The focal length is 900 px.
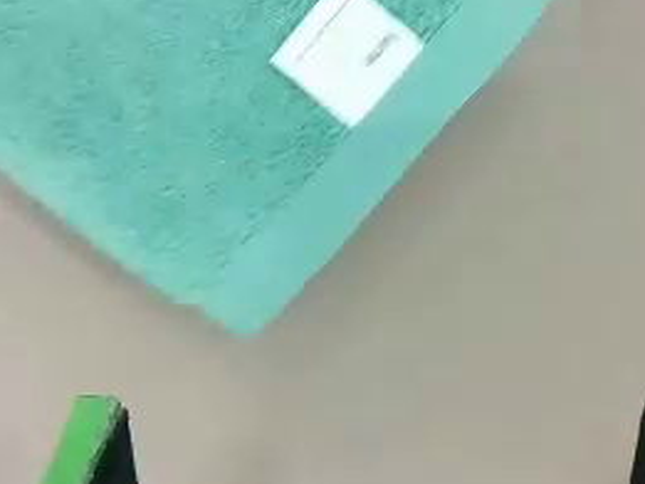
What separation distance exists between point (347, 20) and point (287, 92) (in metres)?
0.027

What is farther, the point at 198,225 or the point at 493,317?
the point at 493,317

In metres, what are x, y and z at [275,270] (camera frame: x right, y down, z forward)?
(-0.014, 0.009, 0.272)

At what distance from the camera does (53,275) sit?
0.269 metres

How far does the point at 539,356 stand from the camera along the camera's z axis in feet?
0.970

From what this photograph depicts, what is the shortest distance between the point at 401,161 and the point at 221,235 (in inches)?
2.29

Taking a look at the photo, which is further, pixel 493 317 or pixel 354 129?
pixel 493 317

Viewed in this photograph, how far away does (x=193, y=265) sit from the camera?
0.270 meters

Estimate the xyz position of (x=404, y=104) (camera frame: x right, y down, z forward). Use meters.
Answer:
(0.024, -0.040, 0.258)

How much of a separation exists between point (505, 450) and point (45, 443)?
15.8 cm

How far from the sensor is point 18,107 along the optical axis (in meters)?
0.248

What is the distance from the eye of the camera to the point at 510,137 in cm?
26.7

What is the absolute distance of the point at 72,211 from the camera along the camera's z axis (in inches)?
10.23

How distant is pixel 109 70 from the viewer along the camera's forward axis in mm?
247

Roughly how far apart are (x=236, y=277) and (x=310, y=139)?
48 mm

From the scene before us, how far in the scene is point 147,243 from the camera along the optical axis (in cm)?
26.7

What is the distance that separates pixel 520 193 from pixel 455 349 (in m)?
0.056

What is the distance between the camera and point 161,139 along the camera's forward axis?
0.256 metres

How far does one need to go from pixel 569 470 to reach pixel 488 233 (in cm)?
10.2

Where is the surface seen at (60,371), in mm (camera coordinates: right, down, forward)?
(-85, 43, 280)
